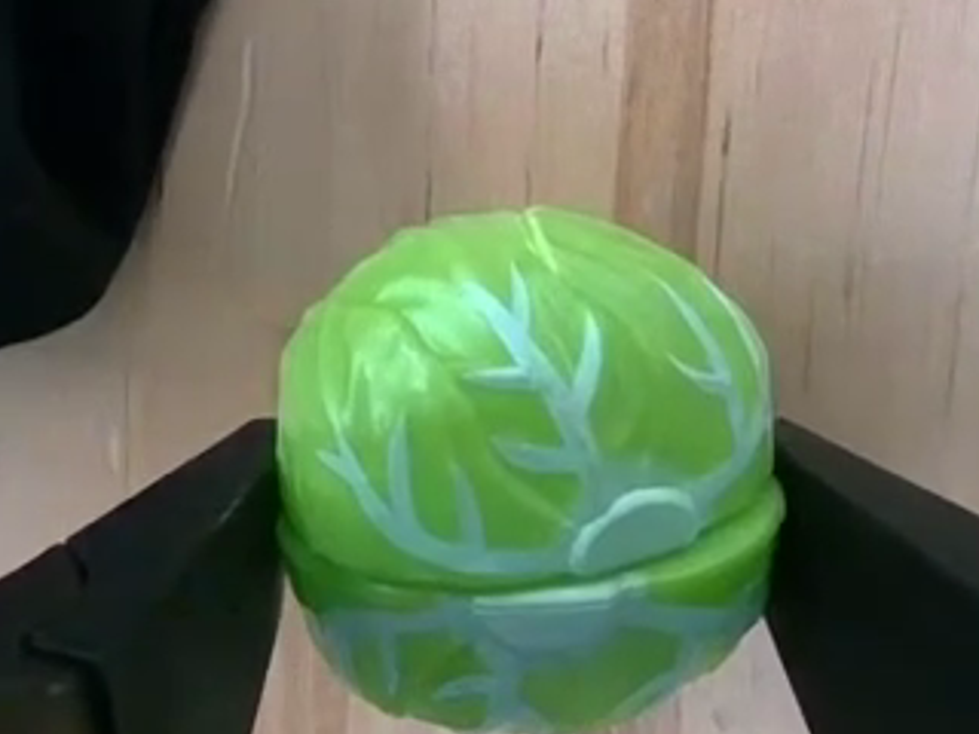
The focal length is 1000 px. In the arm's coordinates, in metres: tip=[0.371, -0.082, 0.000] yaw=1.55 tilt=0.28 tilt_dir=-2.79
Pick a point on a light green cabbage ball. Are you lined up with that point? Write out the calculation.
Light green cabbage ball: pixel (530, 493)
Spot straight below the gripper: (535, 472)
Gap right in the picture ~ 0.000 m
Gap up in the picture ~ 0.007 m (as if seen from straight overhead; perspective puts the point's pixel below the landing spot)
Picture right, in the arm's axes = (cos(yaw), sin(yaw)) = (cos(1.55), sin(1.55)) = (0.021, 1.000)
Picture up, in the arm's axes = (-sin(yaw), cos(yaw)) = (-1.000, 0.021)
Move = gap right * picture right + gap up * picture up = 0.000 * (0.021, 1.000) + 0.007 * (-1.000, 0.021) = (-0.007, 0.000) m
New position = tip + move = (0.371, -0.082) + (-0.007, 0.000) = (0.364, -0.082) m
Length of the move = sqrt((-0.007)**2 + 0.000**2) = 0.007 m
Lined up (within 0.02 m)? 0.007 < 0.02, so yes
